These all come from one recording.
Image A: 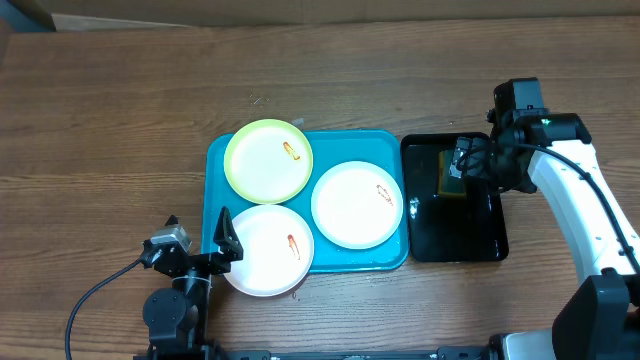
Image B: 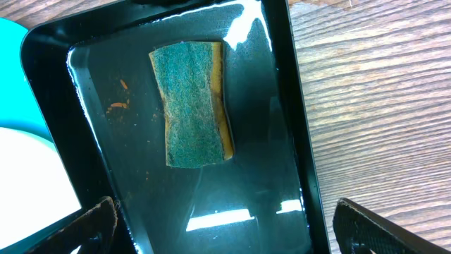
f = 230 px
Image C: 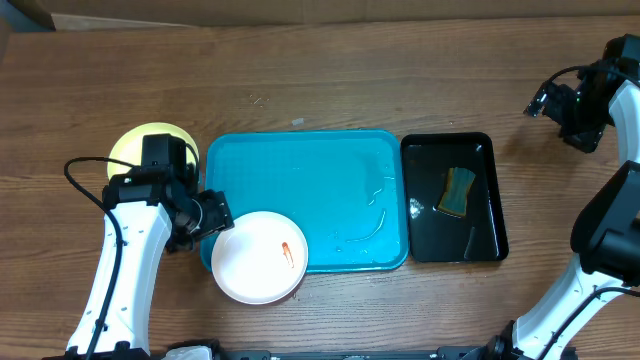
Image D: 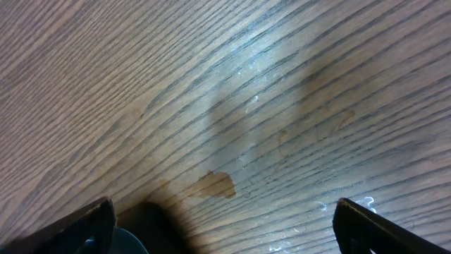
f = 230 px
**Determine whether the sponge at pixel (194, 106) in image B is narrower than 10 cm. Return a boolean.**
true

